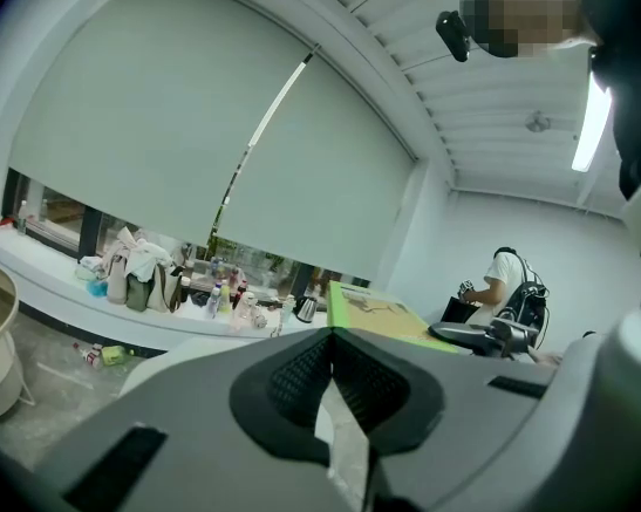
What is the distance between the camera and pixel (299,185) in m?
1.29 m
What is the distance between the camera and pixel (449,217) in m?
2.50 m
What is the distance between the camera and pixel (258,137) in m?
1.03 m
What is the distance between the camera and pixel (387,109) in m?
1.48 m
